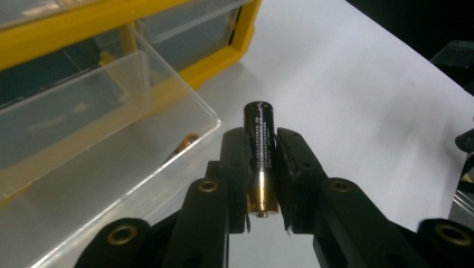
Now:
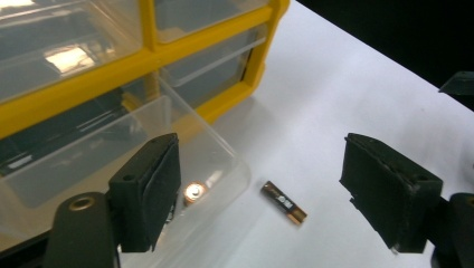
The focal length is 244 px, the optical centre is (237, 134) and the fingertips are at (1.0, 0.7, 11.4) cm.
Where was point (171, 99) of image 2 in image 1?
[148, 56]
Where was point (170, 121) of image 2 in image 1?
[149, 82]
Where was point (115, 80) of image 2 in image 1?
[85, 30]
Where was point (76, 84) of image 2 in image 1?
[41, 28]
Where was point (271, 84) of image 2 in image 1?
[260, 50]
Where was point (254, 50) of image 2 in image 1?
[243, 10]
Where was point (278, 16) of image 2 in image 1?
out of view
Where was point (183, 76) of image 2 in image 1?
[163, 31]
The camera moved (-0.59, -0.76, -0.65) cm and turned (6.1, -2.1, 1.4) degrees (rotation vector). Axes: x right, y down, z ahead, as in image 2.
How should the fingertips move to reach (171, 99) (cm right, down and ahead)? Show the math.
Match in image 1: (148, 56)
Lens distortion: small, but the point shifts too little to triangulate reliably
Estimated depth ≈ 16.4 cm
Right of the camera = (x − centre x) × depth / focal length = (171 − 237) × 16.4 / 244 = -4.4 cm
Down from the camera = (y − centre y) × depth / focal length = (99 − 134) × 16.4 / 244 = -2.4 cm
From the fingertips = (right, down, depth) − fingertips = (-4.4, -2.4, 16.4) − (1.0, 0.7, 11.4) = (-5.4, -3.1, 5.0) cm
If I closed now, would that point be between the fingertips? no
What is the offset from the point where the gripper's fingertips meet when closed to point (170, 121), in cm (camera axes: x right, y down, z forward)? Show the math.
Match in image 1: (149, 82)
Lens distortion: small
With the camera's turn undone = (149, 82) rotated by (-6.1, 2.1, -1.4) degrees = (159, 111)
Disparity in x = 159 − 170 = -11 px
Pixels from centre = 159 − 237 = -78 px
Depth = (focal length × move right − pixels from centre × move ahead) / disparity = (244 × (-0.59) − (-78) × (-0.65)) / (-11) = (-143.96 − 50.7) / (-11) = -194.66 / (-11) = 17.7 cm
Right of the camera = (x − centre x) × depth / focal length = (170 − 237) × 17.7 / 244 = -4.9 cm
Down from the camera = (y − centre y) × depth / focal length = (121 − 134) × 17.7 / 244 = -0.9 cm
From the fingertips = (right, down, depth) − fingertips = (-4.9, -0.9, 17.7) − (1.0, 0.7, 11.4) = (-5.9, -1.6, 6.3) cm
If I closed now, would that point be between the fingertips? no
